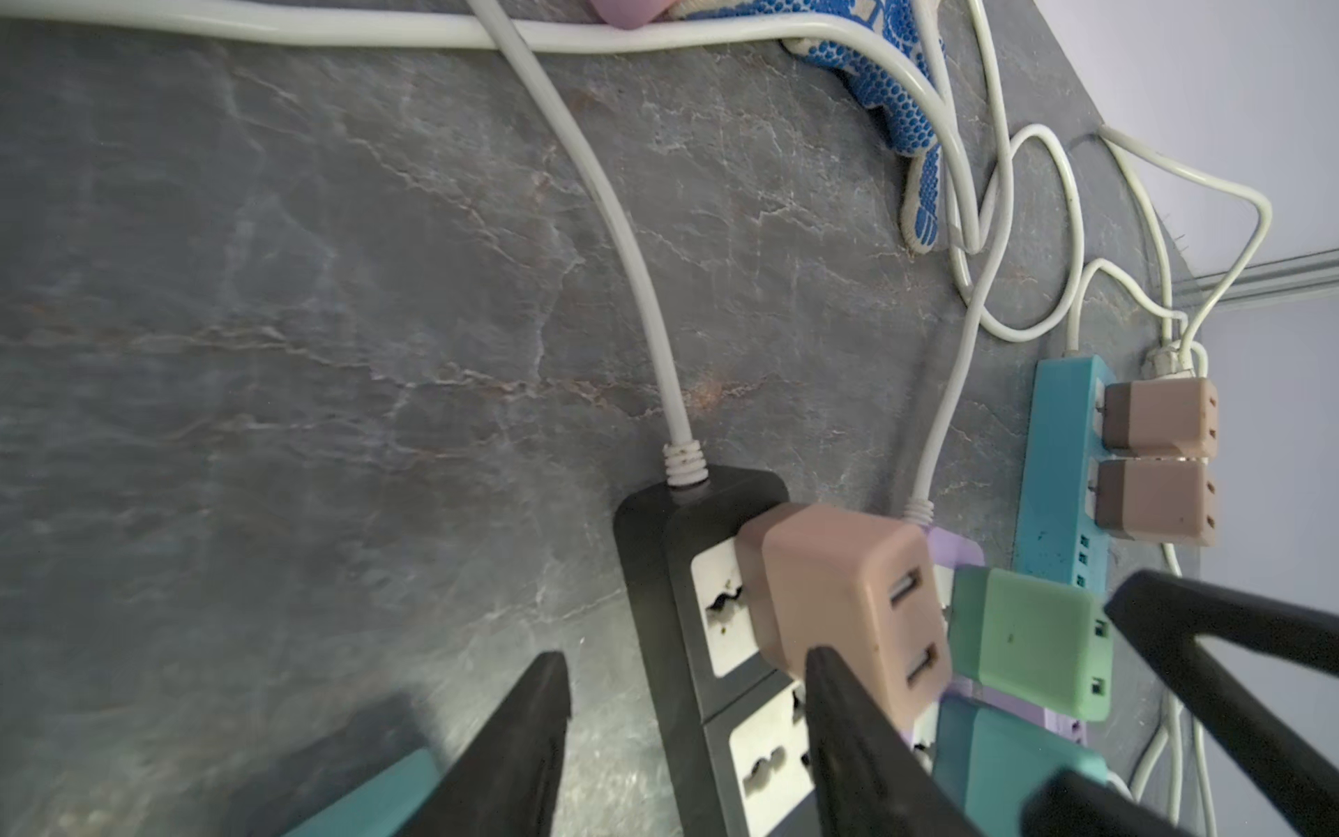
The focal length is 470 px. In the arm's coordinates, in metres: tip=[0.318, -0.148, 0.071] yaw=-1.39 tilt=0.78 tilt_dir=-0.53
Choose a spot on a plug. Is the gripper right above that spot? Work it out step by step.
Plug: pixel (1155, 495)
Going straight down, the gripper lands at: (567, 607)
Gap right in the picture ≈ 0.318 m
Gap up in the picture ≈ 0.022 m
Picture right, in the arm's axes = (cos(yaw), sin(yaw)) = (cos(-1.39), sin(-1.39)) = (0.180, -0.984)
Picture up, in the arm's axes = (-sin(yaw), cos(yaw)) = (0.984, 0.180)
Move = gap right × picture right + gap up × picture up = 0.318 × (0.180, -0.984) + 0.022 × (0.984, 0.180) = (0.079, -0.309) m
Goal = tip + move = (0.318, -0.148) + (0.079, -0.309) = (0.397, -0.457) m
Length of the move = √(0.079² + (-0.309)²) = 0.319 m
Lined up (within 0.02 m)? 0.319 ≥ 0.02, so no
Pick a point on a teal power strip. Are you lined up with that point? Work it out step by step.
Teal power strip: pixel (1062, 547)
Going straight down, the gripper lands at: (567, 607)
Gap right in the picture ≈ 0.285 m
Gap up in the picture ≈ -0.006 m (measured parallel to the ground, though from here the point appears above the landing spot)
Picture right, in the arm's axes = (cos(yaw), sin(yaw)) = (cos(-1.39), sin(-1.39)) = (0.180, -0.984)
Picture up, in the arm's axes = (-sin(yaw), cos(yaw)) = (0.984, 0.180)
Move = gap right × picture right + gap up × picture up = 0.285 × (0.180, -0.984) + (-0.006) × (0.984, 0.180) = (0.045, -0.282) m
Goal = tip + move = (0.318, -0.148) + (0.045, -0.282) = (0.363, -0.430) m
Length of the move = √(0.045² + (-0.282)²) = 0.286 m
Lined up (within 0.02 m)? 0.286 ≥ 0.02, so no
